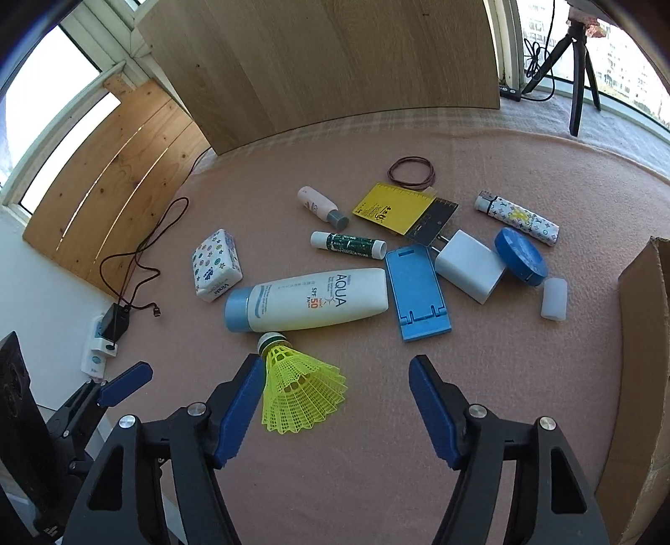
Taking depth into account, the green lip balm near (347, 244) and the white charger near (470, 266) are 103 mm apart.
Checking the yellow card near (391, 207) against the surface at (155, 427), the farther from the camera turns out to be the yellow card near (391, 207).
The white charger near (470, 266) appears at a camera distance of 162 mm.
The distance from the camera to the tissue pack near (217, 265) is 252 mm.
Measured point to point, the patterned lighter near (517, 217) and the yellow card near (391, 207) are 114 mm apart.
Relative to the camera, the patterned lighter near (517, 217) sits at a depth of 172 mm.
